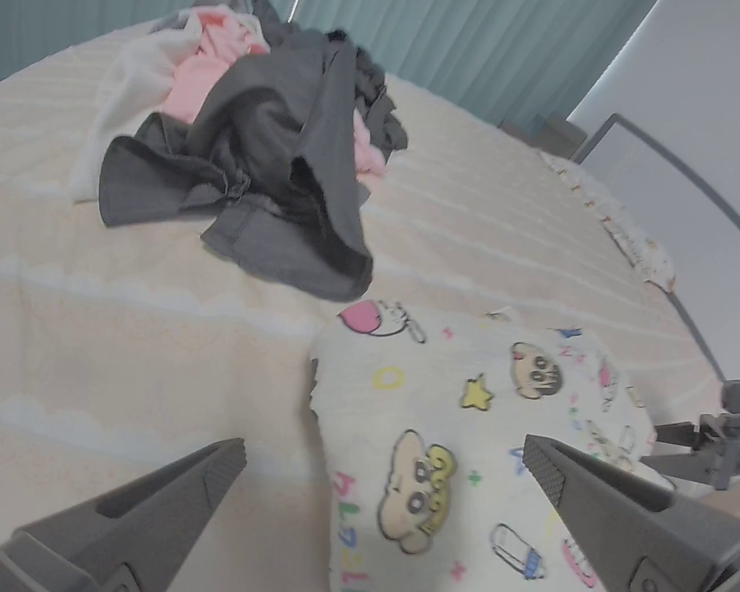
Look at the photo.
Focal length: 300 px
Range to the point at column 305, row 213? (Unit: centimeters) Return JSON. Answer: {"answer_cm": 22.4}
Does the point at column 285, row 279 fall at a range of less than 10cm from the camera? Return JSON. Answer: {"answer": false}
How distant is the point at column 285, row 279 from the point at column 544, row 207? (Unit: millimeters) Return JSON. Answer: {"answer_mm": 676}
